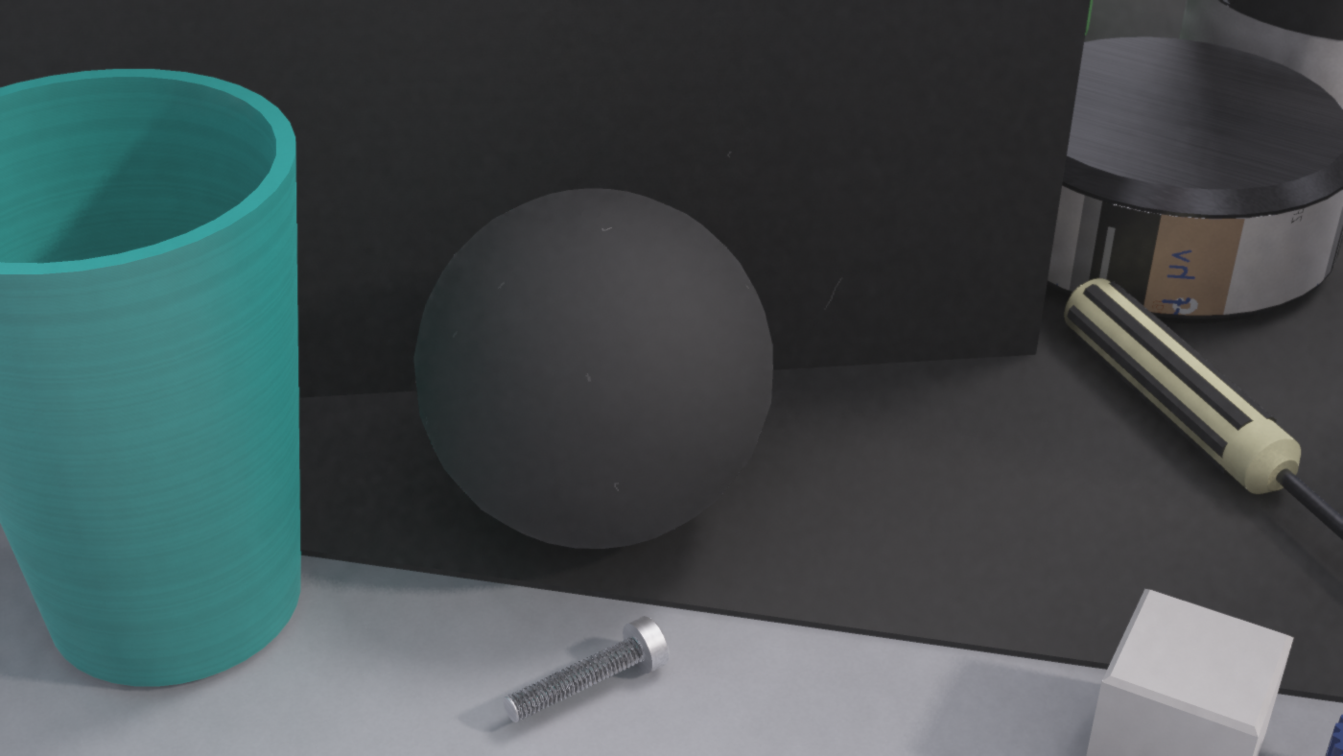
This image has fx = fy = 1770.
So how far away from us is the spot at (1207, 301) in this picture?
A) 396 mm B) 819 mm C) 1695 mm
Answer: A
Of the can at (1198, 180) and the spot at (52, 586), which sits deeper in the scene?
A) the can at (1198, 180) B) the spot at (52, 586)
Answer: A
Tell me the distance from the camera to the ball at (594, 368).
A) 135 mm B) 1434 mm C) 653 mm D) 297 mm
Answer: D
camera to the block at (1188, 683) distance pls
A) 280 mm B) 1115 mm C) 703 mm D) 444 mm
Answer: A
